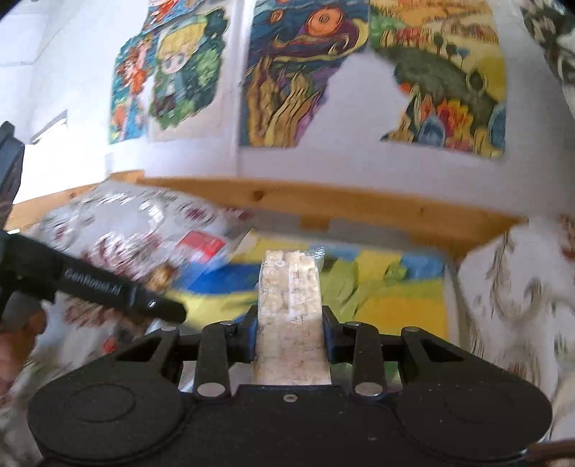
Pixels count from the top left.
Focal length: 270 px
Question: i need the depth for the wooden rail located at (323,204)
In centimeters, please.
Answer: 44.8 cm

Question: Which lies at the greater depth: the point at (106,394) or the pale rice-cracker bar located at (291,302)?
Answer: the pale rice-cracker bar located at (291,302)

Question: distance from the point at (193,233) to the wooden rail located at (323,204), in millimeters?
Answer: 222 mm

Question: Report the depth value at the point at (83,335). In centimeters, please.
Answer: 26.9 cm

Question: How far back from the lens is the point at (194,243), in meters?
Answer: 0.412 m

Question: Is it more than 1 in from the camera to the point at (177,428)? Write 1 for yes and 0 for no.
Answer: 1

